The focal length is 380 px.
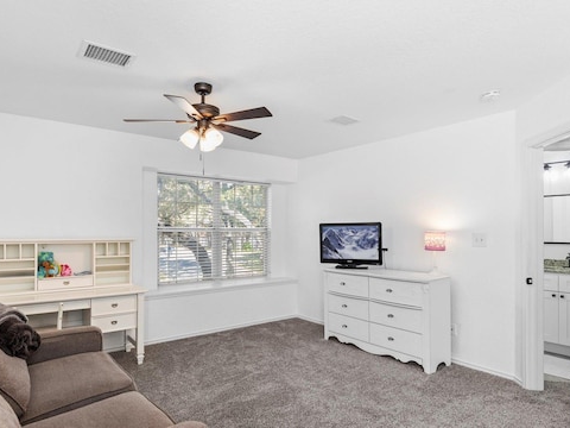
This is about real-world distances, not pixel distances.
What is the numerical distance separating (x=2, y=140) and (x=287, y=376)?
344cm

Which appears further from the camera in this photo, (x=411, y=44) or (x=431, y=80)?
(x=431, y=80)

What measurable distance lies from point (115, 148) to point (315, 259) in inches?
118

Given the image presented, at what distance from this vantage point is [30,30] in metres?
2.09

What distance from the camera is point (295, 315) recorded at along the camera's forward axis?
18.9 ft

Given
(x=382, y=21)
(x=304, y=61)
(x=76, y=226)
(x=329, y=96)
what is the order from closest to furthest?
(x=382, y=21) < (x=304, y=61) < (x=329, y=96) < (x=76, y=226)

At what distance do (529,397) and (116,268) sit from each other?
157 inches

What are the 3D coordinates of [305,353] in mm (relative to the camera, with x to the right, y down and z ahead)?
(219, 1474, 4045)

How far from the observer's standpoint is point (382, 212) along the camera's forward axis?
183 inches

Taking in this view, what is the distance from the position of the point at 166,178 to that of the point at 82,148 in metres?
1.07

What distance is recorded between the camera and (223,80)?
9.09ft

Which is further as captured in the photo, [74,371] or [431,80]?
[431,80]

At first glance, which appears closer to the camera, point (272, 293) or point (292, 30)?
point (292, 30)

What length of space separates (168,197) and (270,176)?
149 centimetres

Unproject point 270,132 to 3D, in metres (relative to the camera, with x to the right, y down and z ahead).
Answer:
(-0.17, -0.91, 4.27)

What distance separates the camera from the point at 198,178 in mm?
5103

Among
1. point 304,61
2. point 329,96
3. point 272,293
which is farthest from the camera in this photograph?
point 272,293

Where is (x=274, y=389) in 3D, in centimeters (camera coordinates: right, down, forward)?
(-8, 145, 316)

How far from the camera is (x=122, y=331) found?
157 inches

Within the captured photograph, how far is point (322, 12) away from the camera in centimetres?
191

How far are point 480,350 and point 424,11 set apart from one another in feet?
10.1

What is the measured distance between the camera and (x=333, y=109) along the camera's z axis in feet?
11.4

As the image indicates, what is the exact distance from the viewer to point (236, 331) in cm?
492
